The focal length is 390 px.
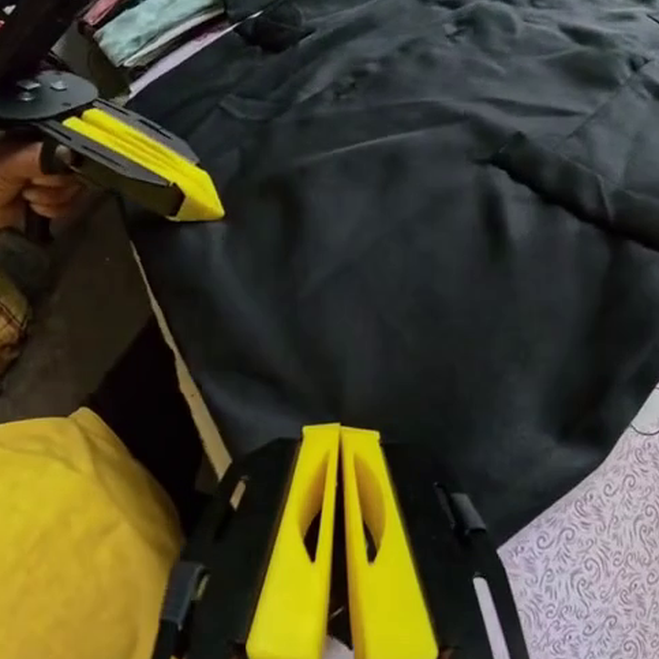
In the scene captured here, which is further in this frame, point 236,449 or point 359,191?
point 359,191

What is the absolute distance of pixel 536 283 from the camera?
19.0 cm

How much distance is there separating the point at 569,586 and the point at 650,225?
19.7 centimetres

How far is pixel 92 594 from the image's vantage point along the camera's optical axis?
0.761 ft

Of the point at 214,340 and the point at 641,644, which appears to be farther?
the point at 214,340

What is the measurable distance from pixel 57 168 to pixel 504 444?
0.305 meters

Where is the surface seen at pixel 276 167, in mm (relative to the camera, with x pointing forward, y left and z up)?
(281, 39, 123)

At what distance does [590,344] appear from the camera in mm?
168

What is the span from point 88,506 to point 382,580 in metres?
0.368

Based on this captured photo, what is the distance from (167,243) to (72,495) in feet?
0.842

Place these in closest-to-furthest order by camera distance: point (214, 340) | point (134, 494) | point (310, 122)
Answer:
point (214, 340)
point (310, 122)
point (134, 494)

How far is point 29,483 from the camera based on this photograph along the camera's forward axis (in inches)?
10.85

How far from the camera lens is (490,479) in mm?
158

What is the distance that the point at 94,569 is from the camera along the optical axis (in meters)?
0.253

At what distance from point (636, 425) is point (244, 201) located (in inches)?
11.00

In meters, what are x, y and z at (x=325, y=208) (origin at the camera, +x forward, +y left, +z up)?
(0.251, 0.003, 0.080)

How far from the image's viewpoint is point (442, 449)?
0.171m

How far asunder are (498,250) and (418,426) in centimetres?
10.8

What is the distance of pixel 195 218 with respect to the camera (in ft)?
0.894

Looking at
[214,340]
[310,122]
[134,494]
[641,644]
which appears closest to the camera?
[641,644]

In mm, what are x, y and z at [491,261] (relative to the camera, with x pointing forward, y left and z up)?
(203, -88, 40)

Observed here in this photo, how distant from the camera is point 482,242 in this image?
0.687 ft

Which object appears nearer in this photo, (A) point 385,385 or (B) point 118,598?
(A) point 385,385
